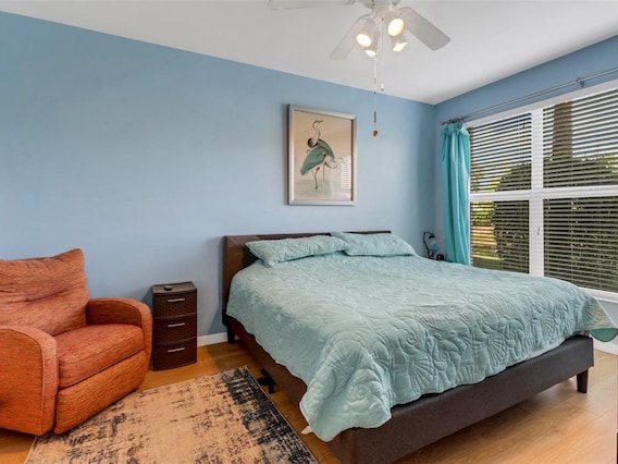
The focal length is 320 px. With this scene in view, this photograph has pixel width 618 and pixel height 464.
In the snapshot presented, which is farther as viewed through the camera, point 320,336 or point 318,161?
point 318,161

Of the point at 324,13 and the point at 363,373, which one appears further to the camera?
the point at 324,13

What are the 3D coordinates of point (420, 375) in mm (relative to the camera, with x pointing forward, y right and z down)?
(1320, 465, 593)

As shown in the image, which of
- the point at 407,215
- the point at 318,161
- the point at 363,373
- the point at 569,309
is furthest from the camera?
the point at 407,215

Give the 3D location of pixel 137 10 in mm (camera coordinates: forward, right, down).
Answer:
(2317, -1189, -1545)

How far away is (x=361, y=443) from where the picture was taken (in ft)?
3.92

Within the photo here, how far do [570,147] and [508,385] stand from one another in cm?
245

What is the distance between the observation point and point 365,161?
3708 millimetres

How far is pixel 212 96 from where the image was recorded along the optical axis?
9.70ft

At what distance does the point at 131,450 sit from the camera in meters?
1.61

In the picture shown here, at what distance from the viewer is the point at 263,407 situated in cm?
194

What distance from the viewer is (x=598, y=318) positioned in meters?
1.88

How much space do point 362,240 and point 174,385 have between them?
6.58 feet

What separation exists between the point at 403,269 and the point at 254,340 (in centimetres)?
130

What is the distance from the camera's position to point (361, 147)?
367 cm

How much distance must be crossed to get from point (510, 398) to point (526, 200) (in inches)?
93.0

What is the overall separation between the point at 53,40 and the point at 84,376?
7.84 feet

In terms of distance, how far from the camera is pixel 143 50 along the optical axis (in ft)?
8.94

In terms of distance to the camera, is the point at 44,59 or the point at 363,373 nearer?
the point at 363,373

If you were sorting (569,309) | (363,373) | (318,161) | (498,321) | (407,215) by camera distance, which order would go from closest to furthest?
(363,373)
(498,321)
(569,309)
(318,161)
(407,215)

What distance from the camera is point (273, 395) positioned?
2086 millimetres

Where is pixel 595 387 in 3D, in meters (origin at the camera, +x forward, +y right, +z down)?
(2.05, 1.90, 1.03)

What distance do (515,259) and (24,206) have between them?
4380 mm
